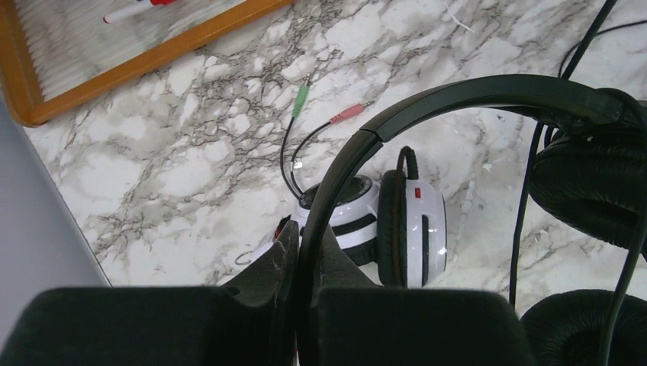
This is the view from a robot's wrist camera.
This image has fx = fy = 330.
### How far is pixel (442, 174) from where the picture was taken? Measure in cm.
The range from the camera to pixel (442, 174) is 32.2 centimetres.

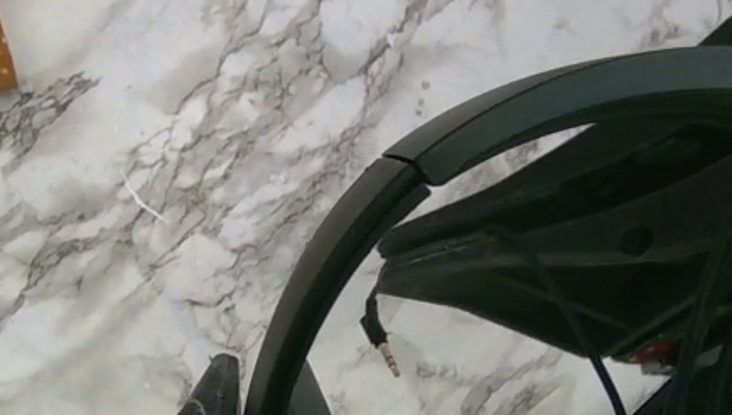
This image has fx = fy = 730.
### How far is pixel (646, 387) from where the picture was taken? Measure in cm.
The range from the camera to pixel (646, 387) is 53.1 centimetres.

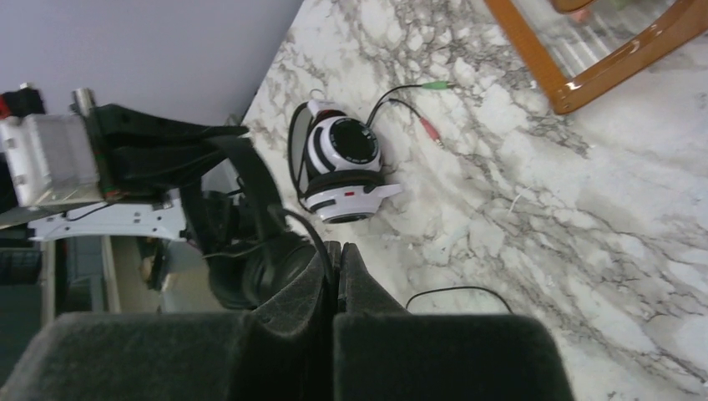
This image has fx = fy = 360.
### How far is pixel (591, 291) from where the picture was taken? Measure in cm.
The range from the camera to pixel (591, 291) is 31.2 centimetres.

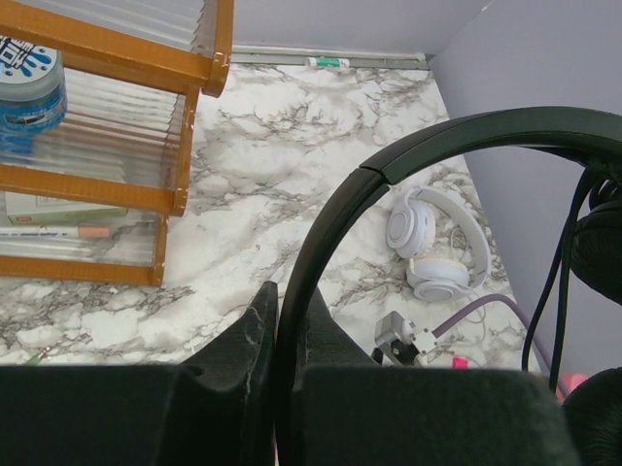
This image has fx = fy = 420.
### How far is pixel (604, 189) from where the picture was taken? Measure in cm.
The range from the camera to pixel (604, 189) is 12.5 centimetres.

